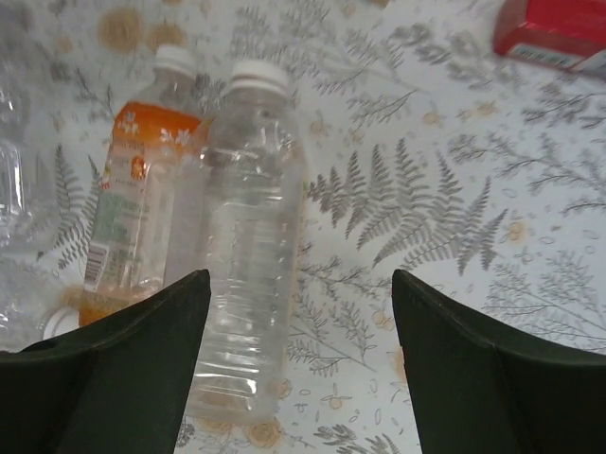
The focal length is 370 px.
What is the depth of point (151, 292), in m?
0.26
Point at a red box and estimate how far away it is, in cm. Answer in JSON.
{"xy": [556, 33], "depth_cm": 23.6}
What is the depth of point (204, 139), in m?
0.24
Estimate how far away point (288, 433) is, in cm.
29.9
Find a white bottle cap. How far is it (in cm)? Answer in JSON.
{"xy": [171, 57], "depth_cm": 26.0}
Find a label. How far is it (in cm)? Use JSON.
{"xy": [535, 54], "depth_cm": 26.4}
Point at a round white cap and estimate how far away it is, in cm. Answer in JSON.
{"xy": [63, 322], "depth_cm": 27.2}
